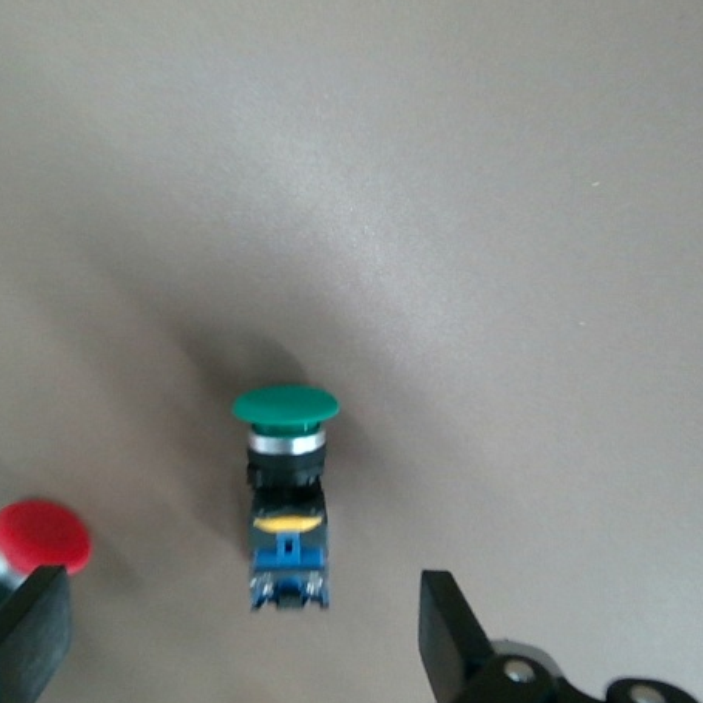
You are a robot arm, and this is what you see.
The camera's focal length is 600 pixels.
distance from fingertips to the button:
0.05 m
